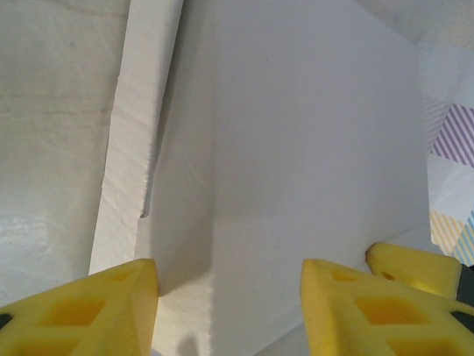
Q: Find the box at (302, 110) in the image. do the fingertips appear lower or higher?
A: Lower.
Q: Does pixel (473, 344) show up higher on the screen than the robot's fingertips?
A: No.
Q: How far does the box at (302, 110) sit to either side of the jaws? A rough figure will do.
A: 3cm to the right.
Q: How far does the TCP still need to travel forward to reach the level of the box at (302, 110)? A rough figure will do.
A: ~5cm.
